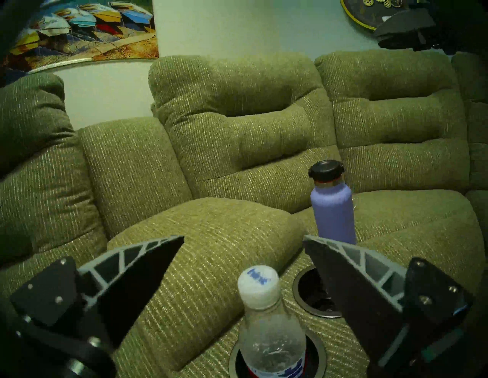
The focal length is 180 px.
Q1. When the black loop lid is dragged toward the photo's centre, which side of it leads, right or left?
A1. Left

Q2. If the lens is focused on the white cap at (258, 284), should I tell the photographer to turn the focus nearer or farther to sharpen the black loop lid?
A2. Farther

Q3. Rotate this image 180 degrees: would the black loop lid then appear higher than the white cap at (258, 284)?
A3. No

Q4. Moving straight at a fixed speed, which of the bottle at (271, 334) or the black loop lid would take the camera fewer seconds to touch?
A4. The bottle

